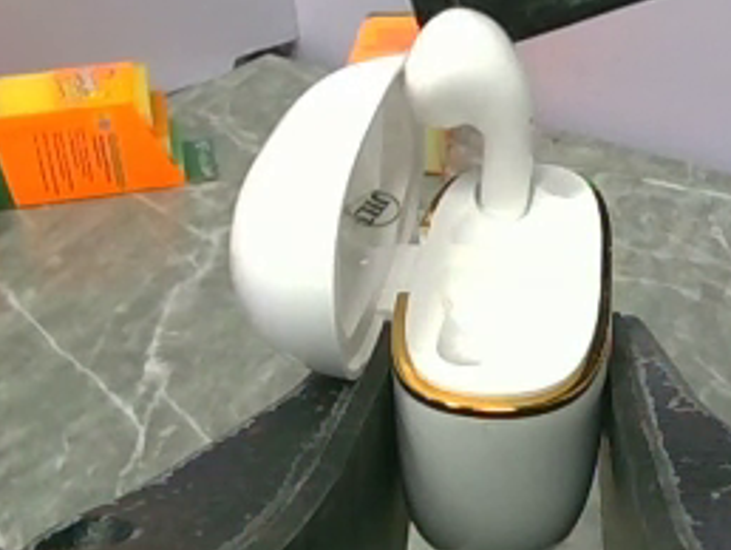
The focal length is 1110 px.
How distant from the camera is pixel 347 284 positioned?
0.368 feet

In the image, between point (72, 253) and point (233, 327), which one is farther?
point (72, 253)

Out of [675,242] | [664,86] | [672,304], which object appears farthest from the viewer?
[664,86]

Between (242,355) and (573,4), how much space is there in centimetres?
49.4

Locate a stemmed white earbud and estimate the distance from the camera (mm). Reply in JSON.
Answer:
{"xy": [466, 97], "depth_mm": 129}

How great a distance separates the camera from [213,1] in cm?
96.1

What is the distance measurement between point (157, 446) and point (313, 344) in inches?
18.34

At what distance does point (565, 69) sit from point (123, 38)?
352mm

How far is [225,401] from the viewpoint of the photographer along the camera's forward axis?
23.14 inches

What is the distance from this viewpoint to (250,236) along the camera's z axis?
112 millimetres

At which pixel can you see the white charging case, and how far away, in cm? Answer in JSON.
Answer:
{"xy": [500, 426], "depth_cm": 10.7}

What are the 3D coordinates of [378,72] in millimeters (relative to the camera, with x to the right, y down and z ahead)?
(2, -24, 131)

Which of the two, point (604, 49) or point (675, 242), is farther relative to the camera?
point (604, 49)

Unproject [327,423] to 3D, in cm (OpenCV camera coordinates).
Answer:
(-0.3, 1.3, 10.5)

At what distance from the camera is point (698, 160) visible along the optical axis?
816 mm

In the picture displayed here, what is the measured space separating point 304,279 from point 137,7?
2.786 feet

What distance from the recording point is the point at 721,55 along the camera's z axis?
76.2 centimetres

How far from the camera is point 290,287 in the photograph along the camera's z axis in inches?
4.31

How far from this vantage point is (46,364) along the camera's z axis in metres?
0.629
